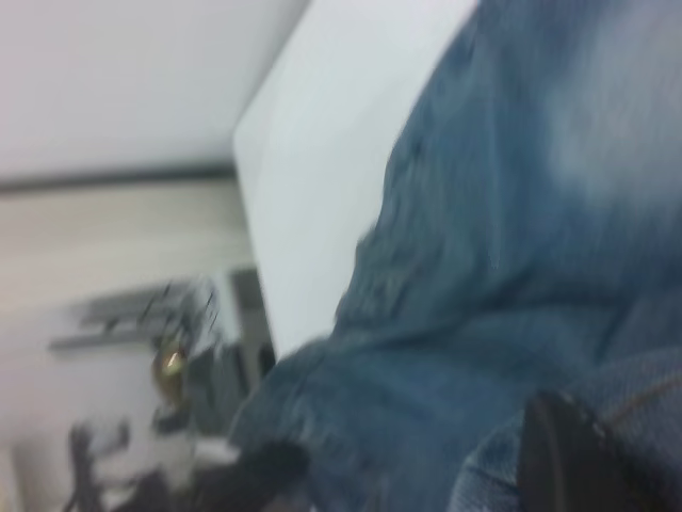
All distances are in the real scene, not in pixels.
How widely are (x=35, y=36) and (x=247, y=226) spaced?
480mm

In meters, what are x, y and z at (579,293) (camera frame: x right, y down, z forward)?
(0.132, 0.017, 0.352)

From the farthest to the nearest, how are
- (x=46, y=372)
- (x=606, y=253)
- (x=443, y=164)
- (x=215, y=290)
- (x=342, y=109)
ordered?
(x=46, y=372) → (x=215, y=290) → (x=342, y=109) → (x=443, y=164) → (x=606, y=253)

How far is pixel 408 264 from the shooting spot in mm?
465

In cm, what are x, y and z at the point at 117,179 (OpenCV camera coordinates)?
(-34.3, -13.0, 103.0)

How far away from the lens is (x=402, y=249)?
1.561 ft

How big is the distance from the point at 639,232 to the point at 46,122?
71.5cm

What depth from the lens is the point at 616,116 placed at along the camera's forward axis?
0.314 m

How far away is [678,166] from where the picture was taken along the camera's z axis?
0.946 ft

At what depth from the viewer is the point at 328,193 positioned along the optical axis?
685 millimetres

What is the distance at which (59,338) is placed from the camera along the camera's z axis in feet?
6.673

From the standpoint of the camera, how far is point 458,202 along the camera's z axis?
1.407 ft

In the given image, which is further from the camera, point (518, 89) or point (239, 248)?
point (239, 248)

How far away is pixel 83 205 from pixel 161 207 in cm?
11.1

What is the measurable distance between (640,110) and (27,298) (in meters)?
0.858

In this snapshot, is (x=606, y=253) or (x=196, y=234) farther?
(x=196, y=234)

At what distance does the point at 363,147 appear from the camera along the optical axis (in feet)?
1.937

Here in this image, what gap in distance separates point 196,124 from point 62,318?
1.340 m

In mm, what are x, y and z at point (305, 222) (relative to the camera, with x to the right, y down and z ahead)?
(-35, -46, 761)

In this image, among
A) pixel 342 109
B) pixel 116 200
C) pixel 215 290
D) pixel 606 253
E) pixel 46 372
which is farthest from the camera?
pixel 46 372

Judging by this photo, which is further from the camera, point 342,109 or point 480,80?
point 342,109

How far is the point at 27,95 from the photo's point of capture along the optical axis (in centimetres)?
73.4

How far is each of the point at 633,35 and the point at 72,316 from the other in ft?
6.559
